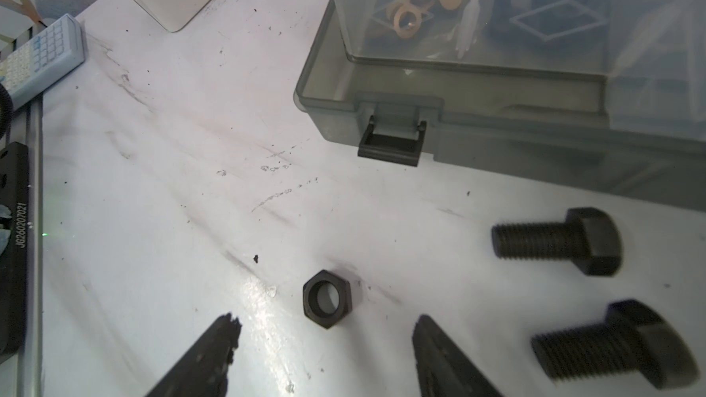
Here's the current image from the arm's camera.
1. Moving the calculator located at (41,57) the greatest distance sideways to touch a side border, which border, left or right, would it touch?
Right
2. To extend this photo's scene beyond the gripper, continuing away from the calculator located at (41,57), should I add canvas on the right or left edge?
Right
